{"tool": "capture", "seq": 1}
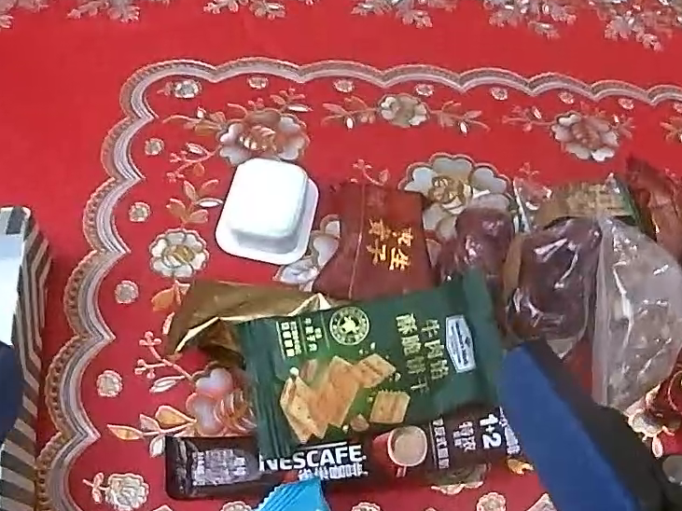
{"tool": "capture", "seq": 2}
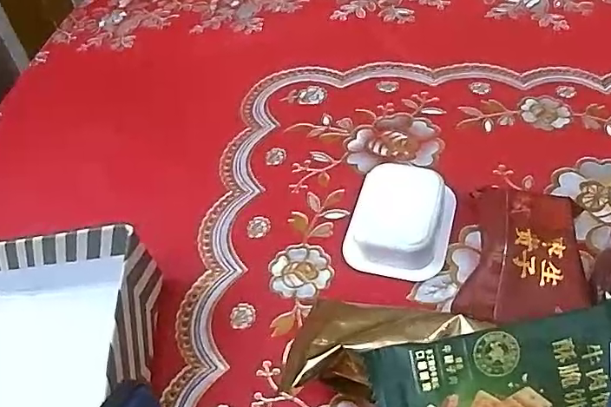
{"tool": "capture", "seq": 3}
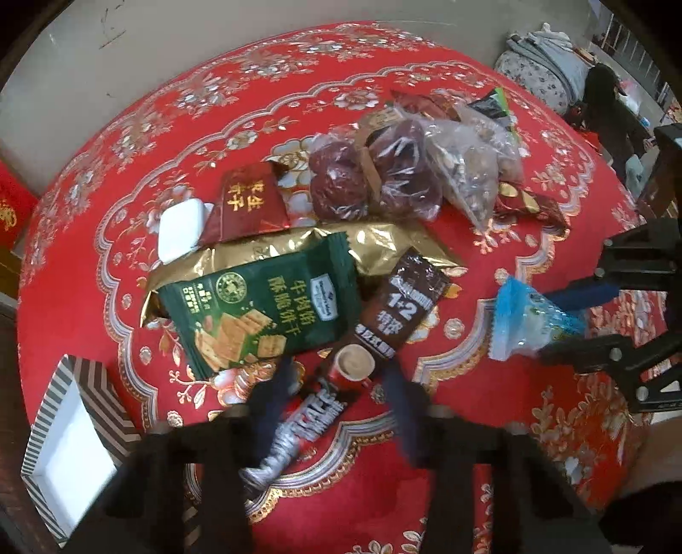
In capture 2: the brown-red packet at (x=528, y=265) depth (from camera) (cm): 19.0
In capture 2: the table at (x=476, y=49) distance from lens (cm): 30.9
